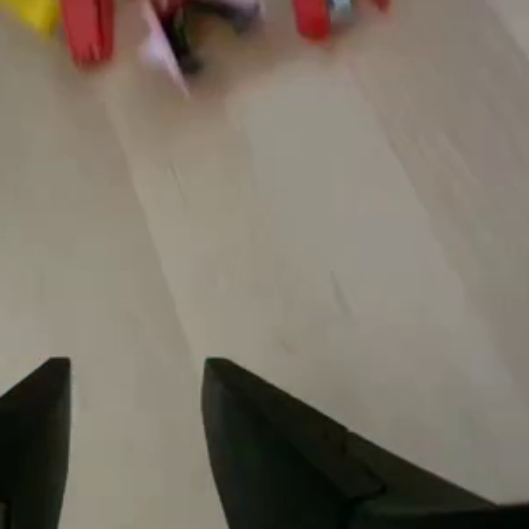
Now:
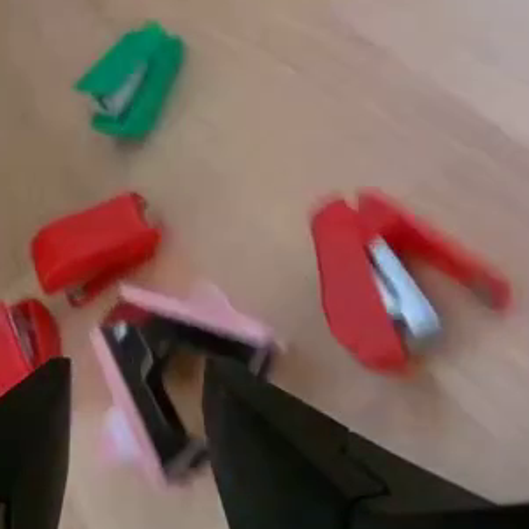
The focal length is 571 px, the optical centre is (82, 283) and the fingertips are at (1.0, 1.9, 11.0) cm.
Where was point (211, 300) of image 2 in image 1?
out of view
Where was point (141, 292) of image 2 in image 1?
out of view
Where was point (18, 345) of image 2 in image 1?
[89, 12]
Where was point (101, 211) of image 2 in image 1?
out of view
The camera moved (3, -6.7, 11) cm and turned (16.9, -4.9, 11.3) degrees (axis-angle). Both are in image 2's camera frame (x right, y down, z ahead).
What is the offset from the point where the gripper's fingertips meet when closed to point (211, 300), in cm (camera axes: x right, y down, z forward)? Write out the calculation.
In image 1: out of view, so can't triangulate
Estimated depth ~ 16.0 cm
Right of the camera = (x - centre x) * depth / focal length = (211 - 82) * 16.0 / 571 = 3.6 cm
Down from the camera = (y - centre y) * depth / focal length = (300 - 283) * 16.0 / 571 = 0.5 cm
Offset = (right, down, depth) - fingertips = (3.6, 0.5, 16.0) - (1.0, 1.9, 11.0) = (2.6, -1.4, 5.0) cm
Between the fingers? no
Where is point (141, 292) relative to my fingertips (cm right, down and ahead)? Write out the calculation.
In image 1: out of view, so can't triangulate
Estimated depth ~ 16.1 cm
Right of the camera = (x - centre x) * depth / focal length = (141 - 82) * 16.1 / 571 = 1.7 cm
Down from the camera = (y - centre y) * depth / focal length = (292 - 283) * 16.1 / 571 = 0.3 cm
Offset = (right, down, depth) - fingertips = (1.7, 0.3, 16.1) - (1.0, 1.9, 11.0) = (0.7, -1.6, 5.1) cm
Between the fingers? no
